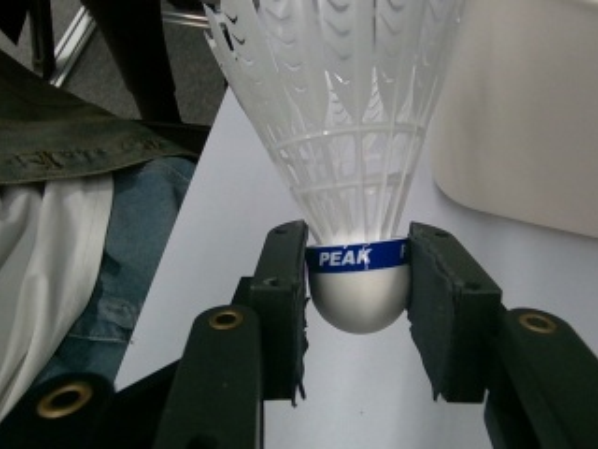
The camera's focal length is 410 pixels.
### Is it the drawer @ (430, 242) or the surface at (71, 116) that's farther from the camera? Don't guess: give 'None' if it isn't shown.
None

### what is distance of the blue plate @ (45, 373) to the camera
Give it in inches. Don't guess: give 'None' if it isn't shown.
None

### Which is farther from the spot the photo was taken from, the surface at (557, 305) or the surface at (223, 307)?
the surface at (557, 305)

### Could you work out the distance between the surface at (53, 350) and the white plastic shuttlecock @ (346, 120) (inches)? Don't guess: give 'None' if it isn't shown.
approx. 12.9 inches

